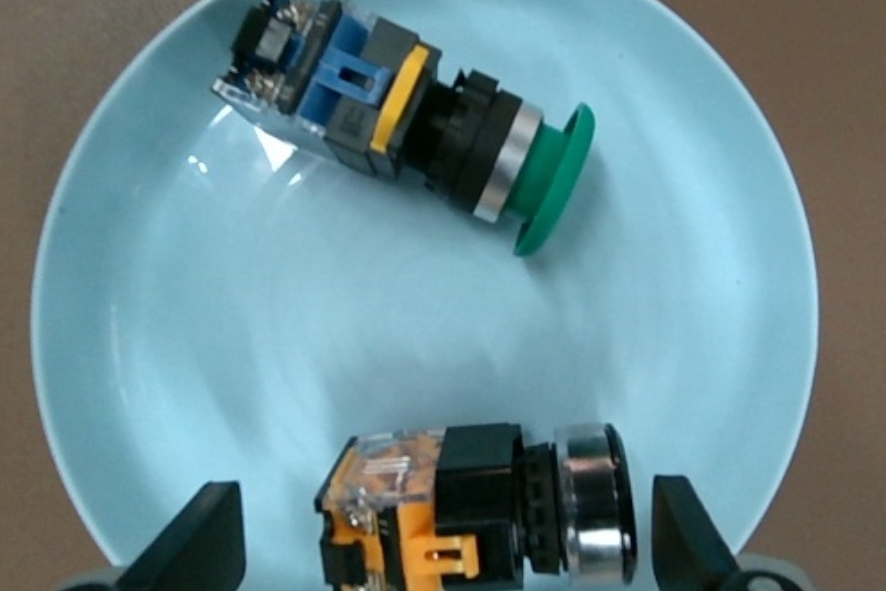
- Figure out if the end effector must move up or down in its own image frame to point at the light blue plate at pixel 184,331.
- Up.
- tell me up or down in the wrist image to point at the green cap at pixel 549,177
- Up.
- Is the light blue plate at pixel 184,331 positioned to the left or right of the gripper in this frame?
- Left.
- Fingertips to the orange switch at pixel 461,522: how far, in mm?
- 19 mm.
- tcp to the light blue plate at pixel 184,331 along the approach axis, how far
Report lengths in mm.
- 12 mm.
